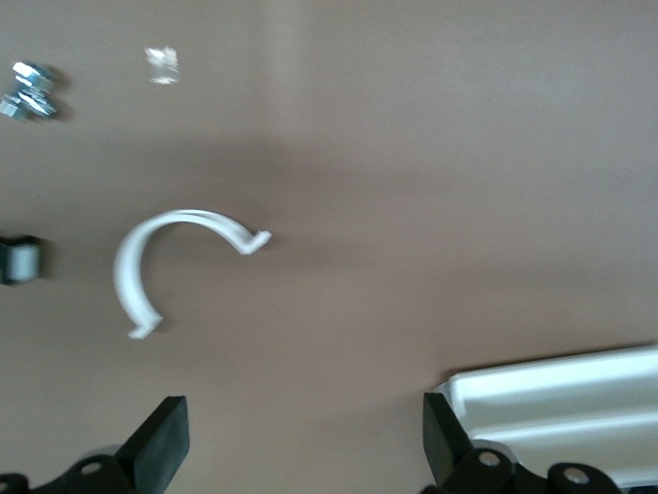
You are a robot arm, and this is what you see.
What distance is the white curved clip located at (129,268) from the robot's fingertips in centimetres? 35.3 cm
